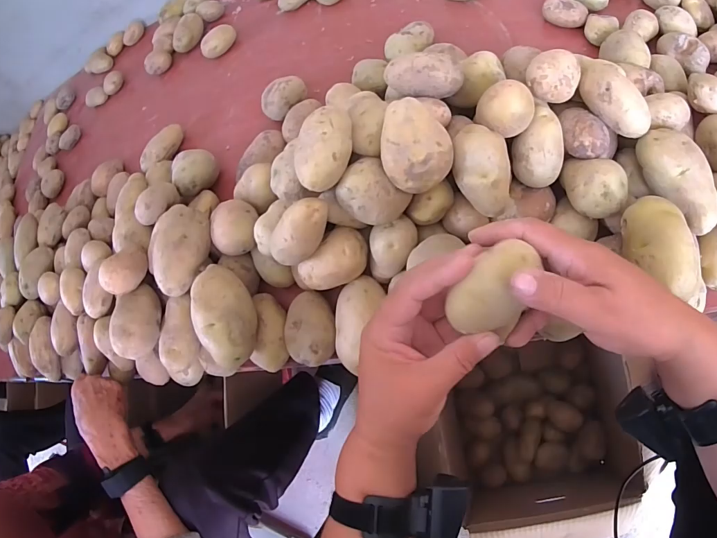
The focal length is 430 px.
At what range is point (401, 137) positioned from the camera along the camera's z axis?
0.317m

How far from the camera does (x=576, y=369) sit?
67.1cm

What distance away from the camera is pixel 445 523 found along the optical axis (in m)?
0.279

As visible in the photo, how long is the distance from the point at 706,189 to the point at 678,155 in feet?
0.135

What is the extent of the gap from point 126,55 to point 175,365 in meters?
0.791

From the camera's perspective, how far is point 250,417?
660 millimetres

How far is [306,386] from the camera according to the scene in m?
0.711

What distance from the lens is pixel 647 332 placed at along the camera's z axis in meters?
0.201

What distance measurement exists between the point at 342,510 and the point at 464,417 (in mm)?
491

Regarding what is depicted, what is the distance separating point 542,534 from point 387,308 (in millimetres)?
461

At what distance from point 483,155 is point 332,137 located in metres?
0.121

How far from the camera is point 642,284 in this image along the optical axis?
20.8cm

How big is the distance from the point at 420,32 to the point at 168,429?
705 millimetres

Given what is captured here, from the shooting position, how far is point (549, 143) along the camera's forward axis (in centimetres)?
33.6

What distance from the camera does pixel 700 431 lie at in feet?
0.648

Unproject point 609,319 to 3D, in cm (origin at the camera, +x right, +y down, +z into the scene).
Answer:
(13.9, 2.8, 20.8)

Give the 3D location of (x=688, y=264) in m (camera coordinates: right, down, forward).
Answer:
(0.256, -0.007, 0.262)

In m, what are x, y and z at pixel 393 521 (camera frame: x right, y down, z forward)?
(0.016, 0.181, 0.269)
